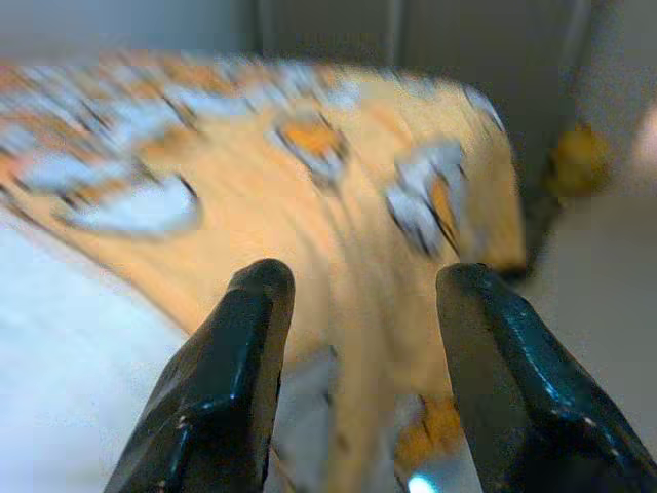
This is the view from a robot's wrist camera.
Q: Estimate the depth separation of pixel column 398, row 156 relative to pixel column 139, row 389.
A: About 31.8 cm.
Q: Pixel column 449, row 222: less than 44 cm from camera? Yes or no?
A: No.
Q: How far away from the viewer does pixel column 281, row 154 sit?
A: About 53.3 cm.
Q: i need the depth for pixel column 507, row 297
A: About 7.8 cm.
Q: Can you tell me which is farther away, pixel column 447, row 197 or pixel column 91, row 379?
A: Pixel column 447, row 197.
